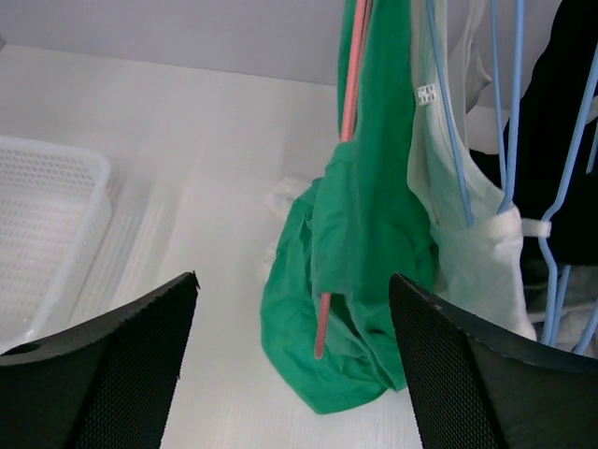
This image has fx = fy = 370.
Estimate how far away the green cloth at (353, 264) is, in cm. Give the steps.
True size ≈ 40.2 cm
Edges: (314, 409), (409, 64)
Apparent size = √((409 − 314)² + (409 − 64)²) = 358 px
Depth = focal length × true size ÷ apparent size = 370 × 40.2 ÷ 358 = 41.5 cm
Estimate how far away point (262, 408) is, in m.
0.450
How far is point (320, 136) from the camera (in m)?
0.626
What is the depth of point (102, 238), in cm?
54.2
